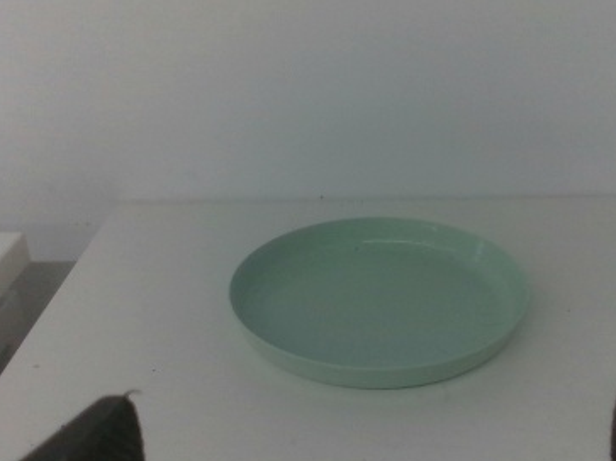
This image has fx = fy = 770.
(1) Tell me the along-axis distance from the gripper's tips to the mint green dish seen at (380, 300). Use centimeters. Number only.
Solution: 33.6
